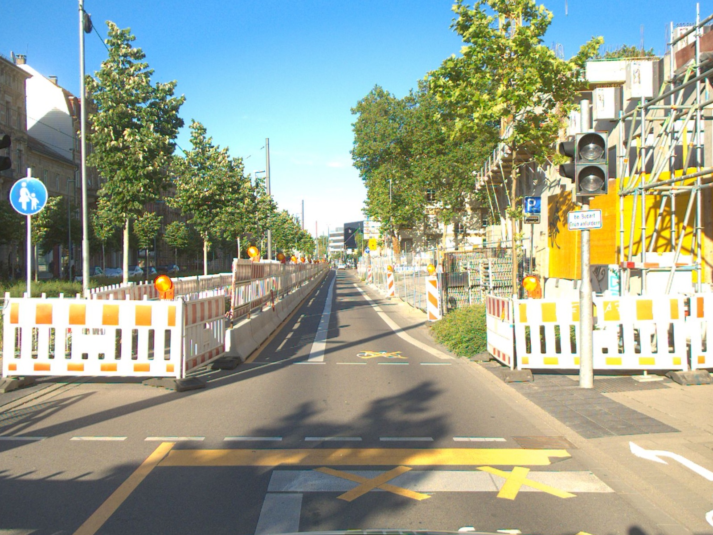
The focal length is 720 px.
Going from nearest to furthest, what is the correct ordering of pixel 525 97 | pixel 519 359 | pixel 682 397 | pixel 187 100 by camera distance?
pixel 682 397 → pixel 519 359 → pixel 525 97 → pixel 187 100

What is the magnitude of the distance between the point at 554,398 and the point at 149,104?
11244 mm

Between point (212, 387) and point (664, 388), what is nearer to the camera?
point (664, 388)

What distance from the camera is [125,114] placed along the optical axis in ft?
50.3

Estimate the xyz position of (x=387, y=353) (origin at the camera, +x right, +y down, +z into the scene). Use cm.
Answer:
(56, 147, 1287)

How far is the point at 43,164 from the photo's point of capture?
237 ft

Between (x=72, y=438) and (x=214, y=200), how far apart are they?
65.4 feet

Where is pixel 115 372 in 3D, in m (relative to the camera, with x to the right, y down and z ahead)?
(-3.04, 1.27, 9.13)

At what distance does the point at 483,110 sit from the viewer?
14.0 m

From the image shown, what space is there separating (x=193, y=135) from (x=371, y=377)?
1786 centimetres

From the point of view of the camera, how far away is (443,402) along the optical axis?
829 centimetres

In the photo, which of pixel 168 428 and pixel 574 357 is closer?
pixel 168 428

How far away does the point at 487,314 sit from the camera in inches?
550

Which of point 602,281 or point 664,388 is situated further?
point 602,281

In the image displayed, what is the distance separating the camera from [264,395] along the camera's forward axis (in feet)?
28.5

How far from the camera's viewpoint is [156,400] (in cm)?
845

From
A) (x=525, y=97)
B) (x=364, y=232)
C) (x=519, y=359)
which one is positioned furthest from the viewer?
(x=364, y=232)

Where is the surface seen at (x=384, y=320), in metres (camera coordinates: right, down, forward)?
(0.81, 1.46, 20.65)

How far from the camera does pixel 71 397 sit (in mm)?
8594

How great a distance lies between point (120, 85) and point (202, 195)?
9.58 metres

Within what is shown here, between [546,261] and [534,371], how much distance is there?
871 centimetres

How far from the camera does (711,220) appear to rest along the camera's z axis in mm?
13007

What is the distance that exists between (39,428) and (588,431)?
17.0 feet
